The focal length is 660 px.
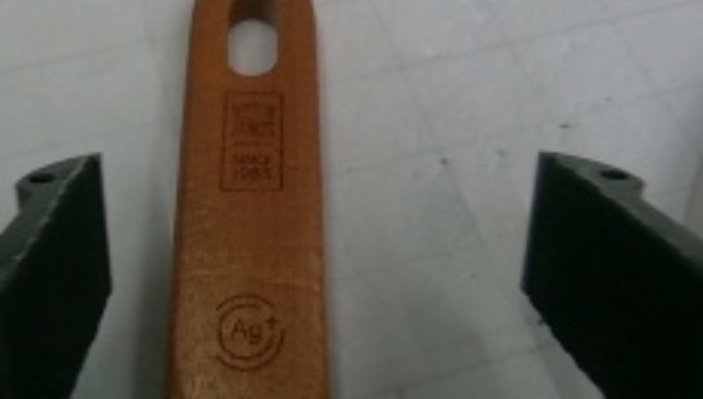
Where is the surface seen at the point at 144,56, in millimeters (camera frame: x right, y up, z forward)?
(-42, 29, 129)

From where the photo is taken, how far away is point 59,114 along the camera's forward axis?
0.121 metres

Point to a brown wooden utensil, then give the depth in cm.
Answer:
(254, 266), 10.4 cm

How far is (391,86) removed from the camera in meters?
0.133

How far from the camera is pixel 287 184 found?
4.39 inches

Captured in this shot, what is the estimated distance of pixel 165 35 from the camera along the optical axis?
0.132 m

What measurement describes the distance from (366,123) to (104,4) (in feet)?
0.201

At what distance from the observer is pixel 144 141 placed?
121 millimetres

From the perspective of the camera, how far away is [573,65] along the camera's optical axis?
14.1 cm

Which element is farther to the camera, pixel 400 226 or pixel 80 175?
pixel 400 226

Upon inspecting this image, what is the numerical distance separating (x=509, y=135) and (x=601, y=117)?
19 mm

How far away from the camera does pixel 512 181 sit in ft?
0.418

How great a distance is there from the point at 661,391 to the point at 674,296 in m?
0.011

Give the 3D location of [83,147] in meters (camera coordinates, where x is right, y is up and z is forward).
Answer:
(-0.050, 0.010, 0.119)

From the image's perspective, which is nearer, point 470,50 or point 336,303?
point 336,303

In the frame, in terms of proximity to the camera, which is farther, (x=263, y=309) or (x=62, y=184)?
(x=263, y=309)

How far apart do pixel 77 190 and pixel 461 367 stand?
0.066 metres

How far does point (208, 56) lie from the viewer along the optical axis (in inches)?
4.78
